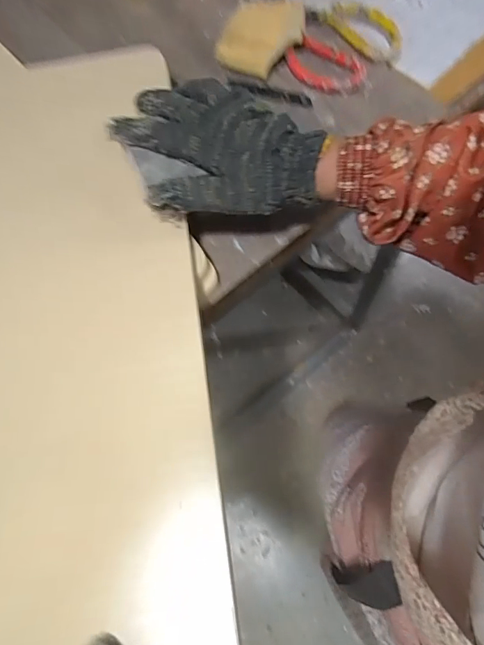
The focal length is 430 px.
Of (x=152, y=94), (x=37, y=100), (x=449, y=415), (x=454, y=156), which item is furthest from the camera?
(x=37, y=100)

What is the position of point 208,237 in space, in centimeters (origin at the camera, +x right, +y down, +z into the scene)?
(-3.0, -7.7, 40.2)

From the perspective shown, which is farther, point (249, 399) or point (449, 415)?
point (249, 399)

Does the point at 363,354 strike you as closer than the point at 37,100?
No

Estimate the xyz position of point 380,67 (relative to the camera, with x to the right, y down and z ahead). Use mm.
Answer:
(152, -273, 470)

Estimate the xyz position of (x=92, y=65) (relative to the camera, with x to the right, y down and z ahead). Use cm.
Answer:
(-14.5, -25.0, 43.9)

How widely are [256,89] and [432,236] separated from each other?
0.272 meters

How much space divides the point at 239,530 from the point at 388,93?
1.003 m

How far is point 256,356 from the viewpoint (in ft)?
4.010

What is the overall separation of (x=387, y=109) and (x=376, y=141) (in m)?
0.180

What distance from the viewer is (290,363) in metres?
1.220

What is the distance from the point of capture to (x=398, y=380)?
3.823 ft

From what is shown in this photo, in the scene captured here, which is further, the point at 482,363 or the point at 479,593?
the point at 482,363

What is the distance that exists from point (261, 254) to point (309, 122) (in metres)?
0.164

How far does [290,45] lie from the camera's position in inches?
18.28

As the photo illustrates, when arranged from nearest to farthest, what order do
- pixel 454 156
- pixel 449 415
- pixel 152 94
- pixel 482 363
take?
pixel 449 415 < pixel 454 156 < pixel 152 94 < pixel 482 363

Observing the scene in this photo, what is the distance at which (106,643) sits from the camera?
0.243 m

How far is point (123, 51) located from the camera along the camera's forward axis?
431mm

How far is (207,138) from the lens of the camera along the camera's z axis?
1.092 ft

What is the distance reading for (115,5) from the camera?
1.733 feet

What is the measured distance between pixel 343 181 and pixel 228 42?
256 mm

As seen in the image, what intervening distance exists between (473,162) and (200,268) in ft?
0.712

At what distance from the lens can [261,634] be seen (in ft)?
3.172
